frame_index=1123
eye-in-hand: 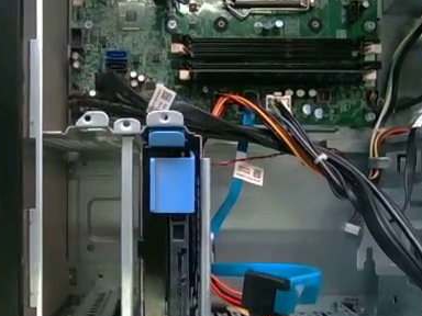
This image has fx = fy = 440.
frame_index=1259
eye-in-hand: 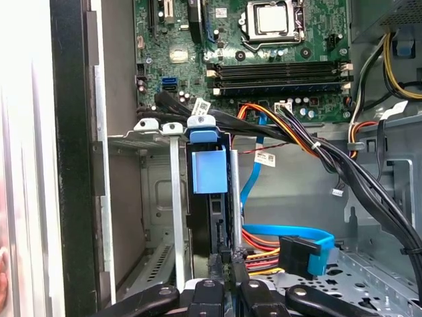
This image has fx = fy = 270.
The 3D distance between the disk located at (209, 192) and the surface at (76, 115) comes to 88mm.
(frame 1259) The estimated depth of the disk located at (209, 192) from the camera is 164mm.
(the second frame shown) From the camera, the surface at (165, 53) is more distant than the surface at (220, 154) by 140mm.
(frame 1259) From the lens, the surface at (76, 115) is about 147mm away.
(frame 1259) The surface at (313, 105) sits 297mm from the camera.
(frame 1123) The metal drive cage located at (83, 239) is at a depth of 346mm.
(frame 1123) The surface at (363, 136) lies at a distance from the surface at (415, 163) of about 79mm.
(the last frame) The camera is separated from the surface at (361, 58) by 312mm.
